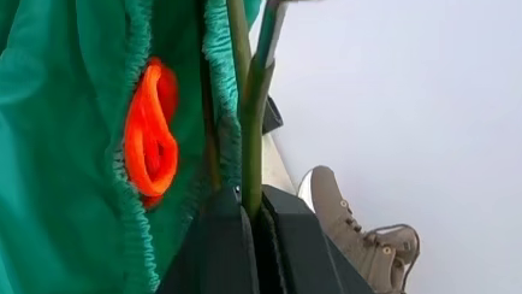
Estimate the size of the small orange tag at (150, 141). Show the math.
Physical size: about 4.4 cm
Edges: (150, 58), (150, 206)
Size in the image = 206 - 58 = 148 px
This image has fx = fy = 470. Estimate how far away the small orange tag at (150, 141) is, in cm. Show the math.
Depth = focal length * physical size / size in the image = 470 * 4.4 / 148 = 14.0 cm
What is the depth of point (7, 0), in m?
0.25
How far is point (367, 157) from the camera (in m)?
0.73
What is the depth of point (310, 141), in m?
0.77
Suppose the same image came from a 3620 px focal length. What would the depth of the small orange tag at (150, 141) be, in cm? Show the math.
Depth = focal length * physical size / size in the image = 3620 * 4.4 / 148 = 107.6 cm
